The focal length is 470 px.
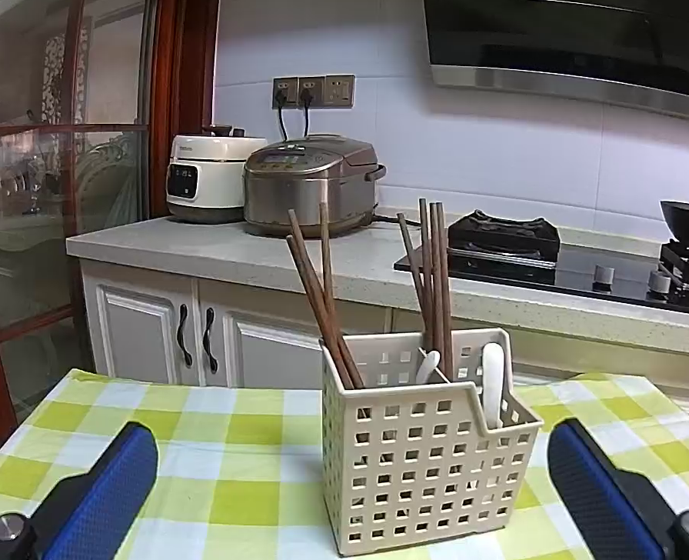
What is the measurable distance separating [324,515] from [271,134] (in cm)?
122.5

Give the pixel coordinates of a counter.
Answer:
(217, 241)

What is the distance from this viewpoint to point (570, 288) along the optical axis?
0.67 m

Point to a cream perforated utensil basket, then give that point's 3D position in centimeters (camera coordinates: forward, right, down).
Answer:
(423, 465), at (29.1, 5.1, 12.1)

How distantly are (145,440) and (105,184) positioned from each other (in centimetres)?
139.7

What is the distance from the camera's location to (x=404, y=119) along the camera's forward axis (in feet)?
4.01

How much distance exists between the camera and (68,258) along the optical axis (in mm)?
1187

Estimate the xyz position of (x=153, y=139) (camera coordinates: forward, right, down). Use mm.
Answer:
(1371, -603, -445)

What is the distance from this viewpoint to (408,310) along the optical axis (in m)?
0.72

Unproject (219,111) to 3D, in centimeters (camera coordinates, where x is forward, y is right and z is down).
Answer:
(143.5, -40.4, -54.4)

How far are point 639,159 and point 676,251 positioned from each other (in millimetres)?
332

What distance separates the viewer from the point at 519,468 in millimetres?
312

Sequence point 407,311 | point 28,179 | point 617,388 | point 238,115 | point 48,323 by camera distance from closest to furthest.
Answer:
point 617,388 < point 407,311 < point 28,179 < point 48,323 < point 238,115

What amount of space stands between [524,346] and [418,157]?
0.72 metres

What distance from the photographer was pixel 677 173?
96.9 centimetres

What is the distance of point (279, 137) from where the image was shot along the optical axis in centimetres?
137.7

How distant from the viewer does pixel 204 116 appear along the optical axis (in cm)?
142.4

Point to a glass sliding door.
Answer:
(46, 171)

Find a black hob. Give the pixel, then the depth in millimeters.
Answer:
(600, 271), 676 millimeters

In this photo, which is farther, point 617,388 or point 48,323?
point 48,323

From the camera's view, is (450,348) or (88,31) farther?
(88,31)
